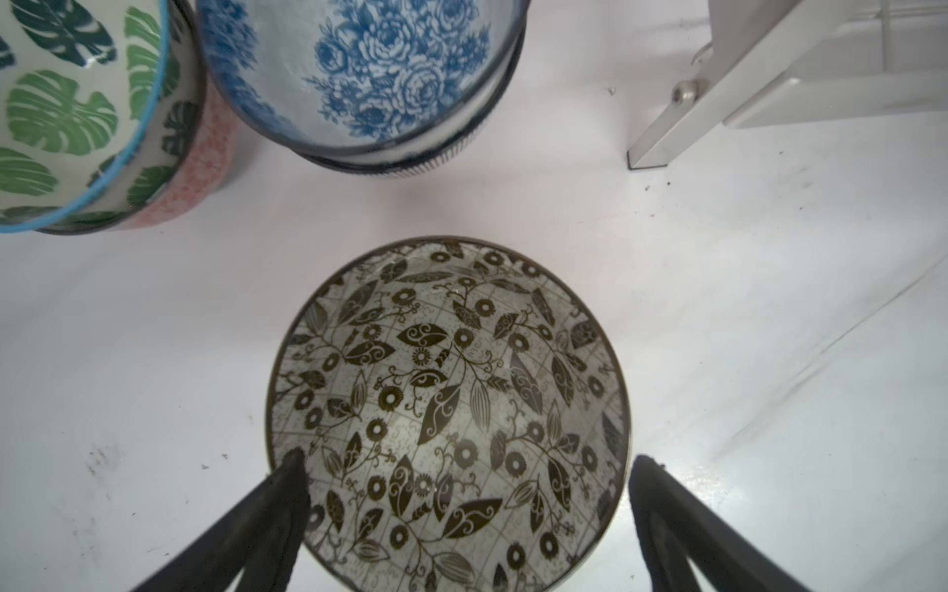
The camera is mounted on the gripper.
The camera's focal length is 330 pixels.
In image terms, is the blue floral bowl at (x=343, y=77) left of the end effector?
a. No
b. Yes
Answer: b.
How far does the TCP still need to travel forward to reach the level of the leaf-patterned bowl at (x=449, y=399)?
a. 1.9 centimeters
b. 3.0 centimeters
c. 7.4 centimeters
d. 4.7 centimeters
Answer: d.
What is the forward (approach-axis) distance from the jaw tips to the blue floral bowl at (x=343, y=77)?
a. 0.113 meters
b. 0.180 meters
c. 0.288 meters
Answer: a.
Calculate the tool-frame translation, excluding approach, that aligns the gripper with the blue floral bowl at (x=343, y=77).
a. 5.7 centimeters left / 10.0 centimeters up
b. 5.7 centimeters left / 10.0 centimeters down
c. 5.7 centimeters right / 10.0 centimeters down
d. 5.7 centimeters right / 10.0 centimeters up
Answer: a.
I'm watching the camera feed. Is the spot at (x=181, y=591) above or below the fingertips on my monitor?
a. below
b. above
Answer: a.
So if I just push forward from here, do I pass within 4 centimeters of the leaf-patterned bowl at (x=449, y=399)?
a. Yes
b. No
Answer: a.
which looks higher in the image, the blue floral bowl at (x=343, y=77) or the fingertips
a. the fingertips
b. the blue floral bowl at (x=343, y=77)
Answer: b.
